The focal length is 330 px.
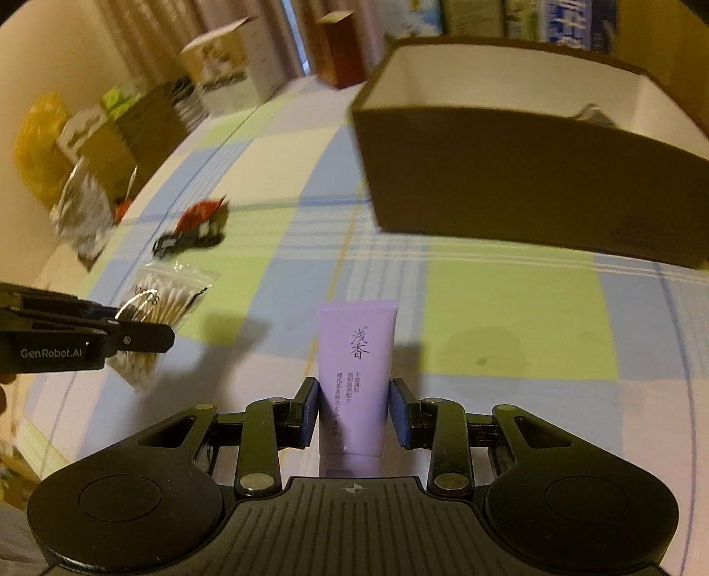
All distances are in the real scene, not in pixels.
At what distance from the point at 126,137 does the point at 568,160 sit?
1275mm

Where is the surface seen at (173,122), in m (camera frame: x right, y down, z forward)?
(-0.775, -0.793, 1.116)

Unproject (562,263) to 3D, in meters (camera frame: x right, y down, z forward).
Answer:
(0.173, -0.036, 0.233)

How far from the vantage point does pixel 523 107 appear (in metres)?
0.340

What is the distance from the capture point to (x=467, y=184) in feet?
0.725

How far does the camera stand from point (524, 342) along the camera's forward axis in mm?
208

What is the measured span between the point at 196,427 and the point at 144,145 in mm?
1321

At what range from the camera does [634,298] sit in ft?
0.652

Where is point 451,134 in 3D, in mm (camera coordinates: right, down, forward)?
(65, -113, 190)

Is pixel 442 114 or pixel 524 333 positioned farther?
pixel 524 333

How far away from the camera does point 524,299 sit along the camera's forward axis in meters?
0.226

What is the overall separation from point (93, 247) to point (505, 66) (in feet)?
4.041

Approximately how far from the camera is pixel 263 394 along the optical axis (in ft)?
0.750

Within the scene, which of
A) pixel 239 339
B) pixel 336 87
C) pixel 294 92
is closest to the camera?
pixel 239 339

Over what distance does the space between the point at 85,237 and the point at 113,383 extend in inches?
38.75

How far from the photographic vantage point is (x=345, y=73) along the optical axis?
491mm

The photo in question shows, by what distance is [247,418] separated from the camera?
84 millimetres

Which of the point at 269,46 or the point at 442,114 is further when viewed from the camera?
the point at 269,46

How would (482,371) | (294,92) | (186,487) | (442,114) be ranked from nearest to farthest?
(186,487), (442,114), (482,371), (294,92)

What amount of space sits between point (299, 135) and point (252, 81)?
22.5 centimetres

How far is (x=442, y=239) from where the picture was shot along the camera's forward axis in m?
0.274

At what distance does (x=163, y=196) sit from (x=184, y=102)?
1128 millimetres

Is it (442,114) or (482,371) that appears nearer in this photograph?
(442,114)
